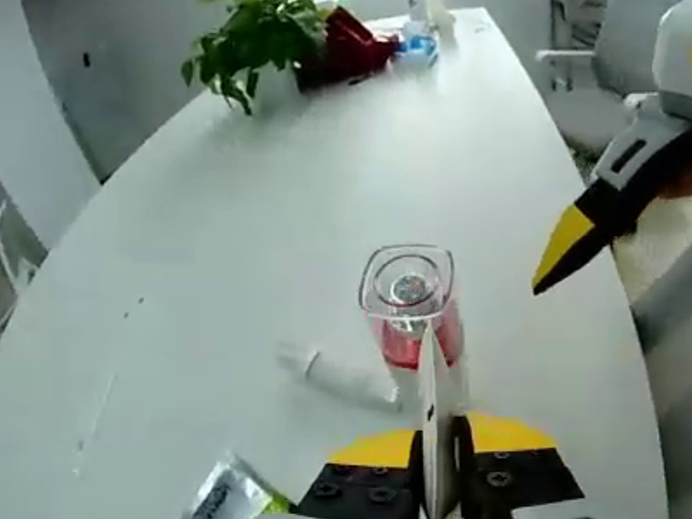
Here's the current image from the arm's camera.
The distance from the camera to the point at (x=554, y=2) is 143.3 centimetres.
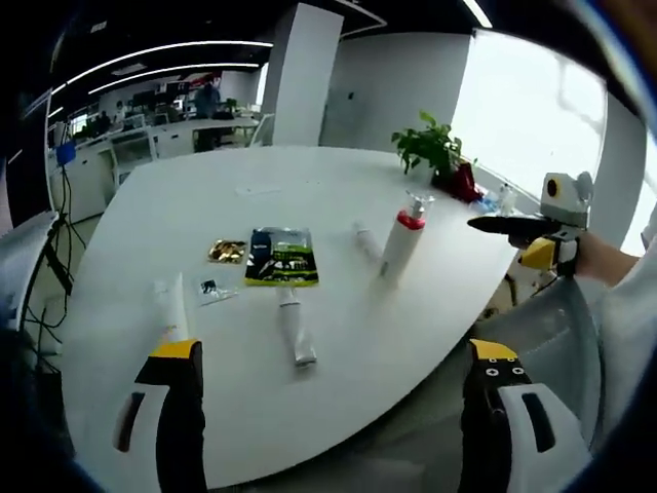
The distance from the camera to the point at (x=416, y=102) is 216.6 centimetres.
